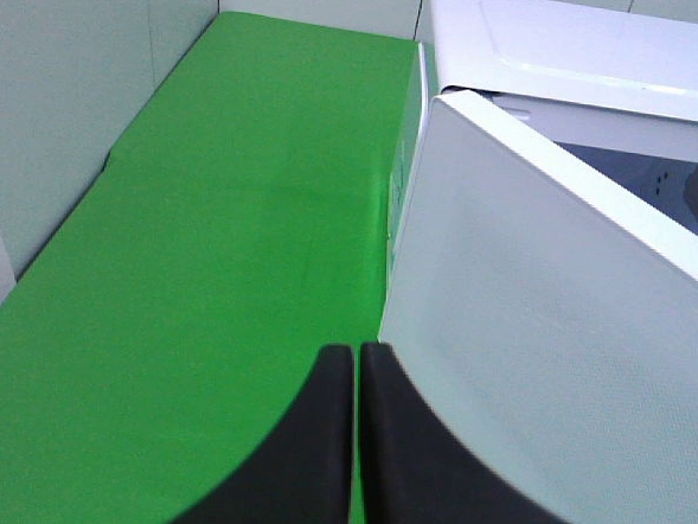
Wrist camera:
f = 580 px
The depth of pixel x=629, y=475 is 0.325 m.
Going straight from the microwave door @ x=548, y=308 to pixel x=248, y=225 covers 0.410 m.
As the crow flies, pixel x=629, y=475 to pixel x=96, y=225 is 0.559 m.
